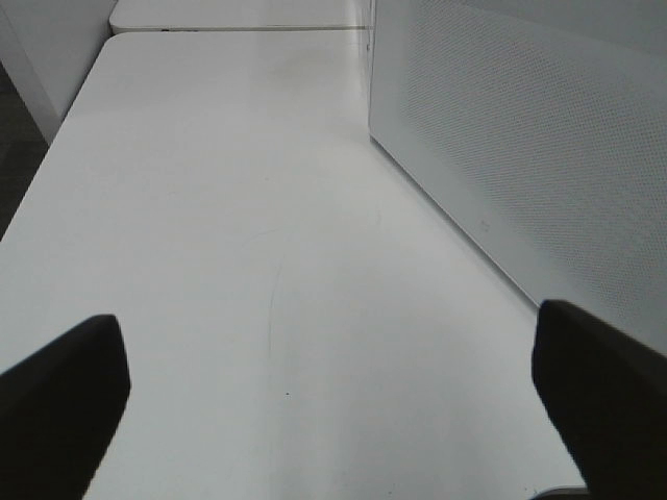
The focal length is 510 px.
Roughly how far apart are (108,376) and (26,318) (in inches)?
14.39

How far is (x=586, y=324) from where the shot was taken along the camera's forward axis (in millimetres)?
104

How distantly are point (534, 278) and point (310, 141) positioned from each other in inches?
10.69

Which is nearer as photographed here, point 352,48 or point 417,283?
point 417,283

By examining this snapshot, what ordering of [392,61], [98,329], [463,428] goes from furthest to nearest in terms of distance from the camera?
1. [392,61]
2. [463,428]
3. [98,329]

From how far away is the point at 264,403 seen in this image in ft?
1.200

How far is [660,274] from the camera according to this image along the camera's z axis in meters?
0.295

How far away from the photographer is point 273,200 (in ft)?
1.636

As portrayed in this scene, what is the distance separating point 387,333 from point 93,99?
1.501 feet

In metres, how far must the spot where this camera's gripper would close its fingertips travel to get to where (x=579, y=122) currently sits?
0.256

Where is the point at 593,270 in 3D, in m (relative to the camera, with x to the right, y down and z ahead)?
(0.171, 0.028, 0.339)

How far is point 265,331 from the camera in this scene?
15.89 inches

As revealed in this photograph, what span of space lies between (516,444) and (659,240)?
16.0cm

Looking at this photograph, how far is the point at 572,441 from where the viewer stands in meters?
0.108

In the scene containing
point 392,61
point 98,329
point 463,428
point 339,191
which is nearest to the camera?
point 98,329

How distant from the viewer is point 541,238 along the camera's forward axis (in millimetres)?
374

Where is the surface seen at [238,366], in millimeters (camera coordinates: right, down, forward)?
(-70, 104, 385)

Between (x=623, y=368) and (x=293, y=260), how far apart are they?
370 mm

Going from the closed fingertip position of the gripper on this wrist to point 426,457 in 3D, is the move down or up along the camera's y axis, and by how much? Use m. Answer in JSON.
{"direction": "down", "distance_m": 0.119}

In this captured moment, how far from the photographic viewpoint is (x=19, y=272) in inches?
17.68

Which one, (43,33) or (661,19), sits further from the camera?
(43,33)

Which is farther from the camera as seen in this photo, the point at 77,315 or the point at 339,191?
the point at 339,191

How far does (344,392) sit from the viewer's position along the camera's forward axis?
370mm

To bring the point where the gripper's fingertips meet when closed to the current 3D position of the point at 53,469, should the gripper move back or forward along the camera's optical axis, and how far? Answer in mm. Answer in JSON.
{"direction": "back", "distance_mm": 28}

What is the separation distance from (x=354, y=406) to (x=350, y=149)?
27.7 cm

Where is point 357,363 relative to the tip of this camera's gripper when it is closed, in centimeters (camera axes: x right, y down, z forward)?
(2.0, 7.0, 26.4)

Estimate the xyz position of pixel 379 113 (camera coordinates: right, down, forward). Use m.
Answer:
(0.049, -0.116, 0.521)
